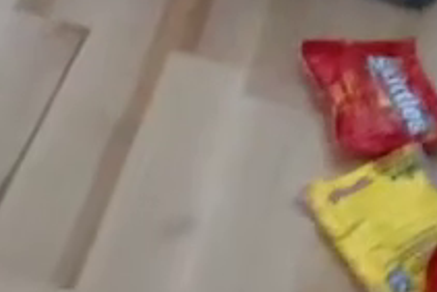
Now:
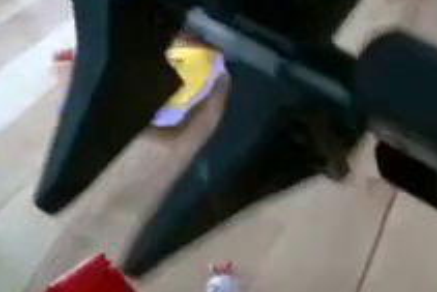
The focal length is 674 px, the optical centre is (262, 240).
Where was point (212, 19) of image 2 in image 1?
out of view
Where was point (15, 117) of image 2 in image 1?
out of view
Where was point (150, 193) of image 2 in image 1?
out of view
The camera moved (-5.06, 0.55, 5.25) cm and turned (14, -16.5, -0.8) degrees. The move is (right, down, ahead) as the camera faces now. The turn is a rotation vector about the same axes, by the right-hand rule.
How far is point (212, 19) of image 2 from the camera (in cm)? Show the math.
In image 1: out of view, so can't triangulate
Depth by eye ≈ 22.2 cm
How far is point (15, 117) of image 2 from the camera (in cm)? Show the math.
In image 1: out of view, so can't triangulate
Depth by eye ≈ 38.4 cm
